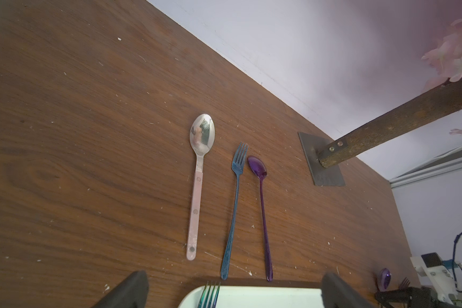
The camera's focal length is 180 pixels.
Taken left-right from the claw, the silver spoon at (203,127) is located 5.0 cm to the left.
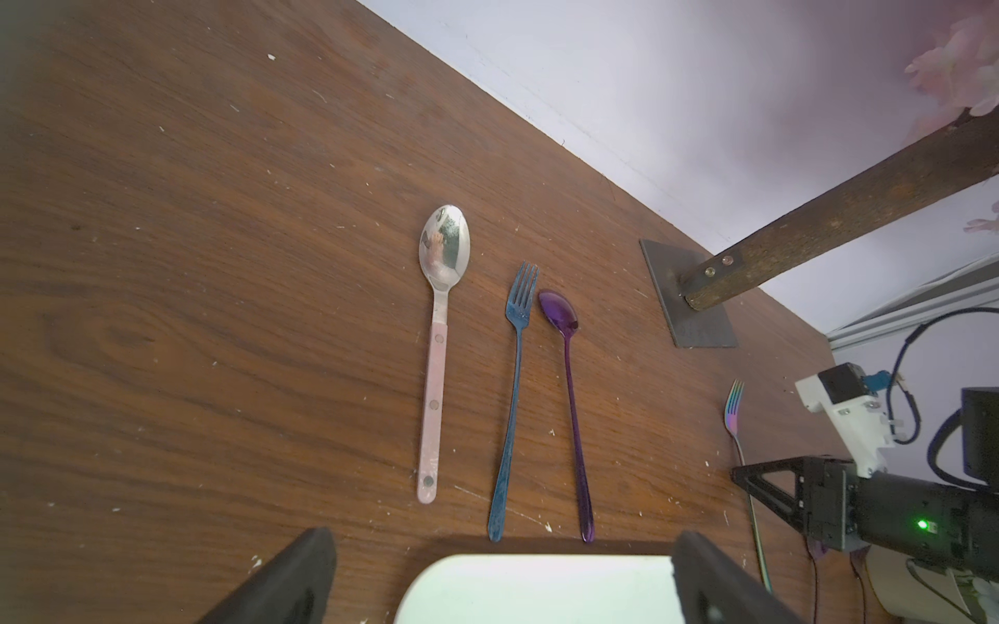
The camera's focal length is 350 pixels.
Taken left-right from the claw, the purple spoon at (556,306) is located 5.6 cm to the right.
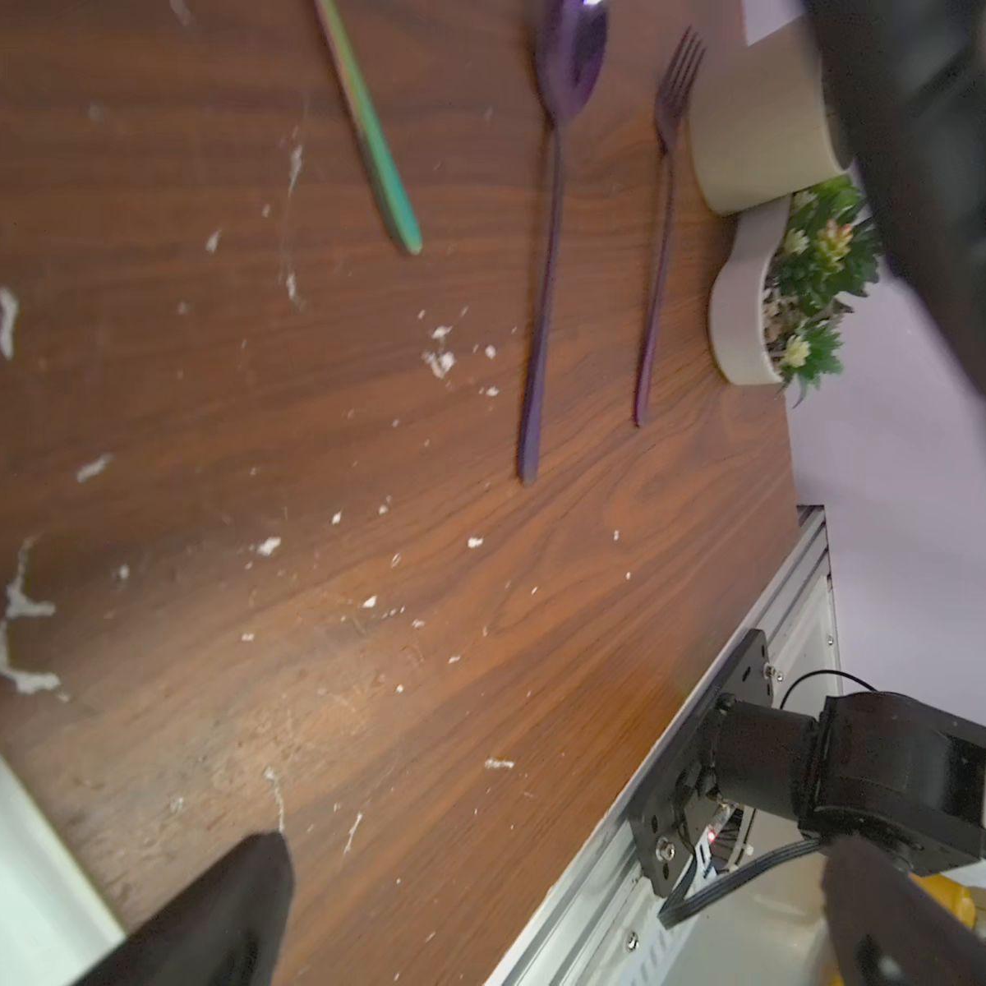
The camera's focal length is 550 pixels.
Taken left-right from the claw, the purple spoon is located 0.6 cm to the right.
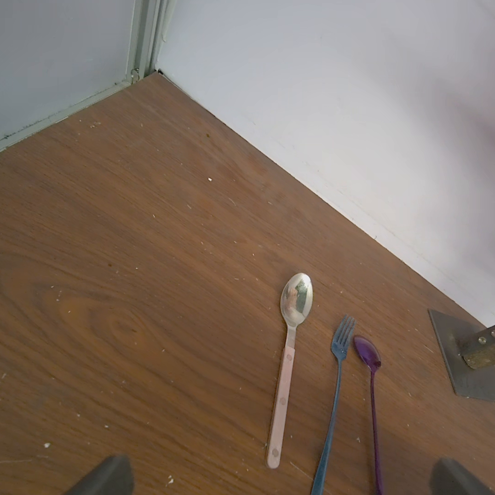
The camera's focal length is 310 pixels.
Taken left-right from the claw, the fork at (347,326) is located 9.7 cm to the right.
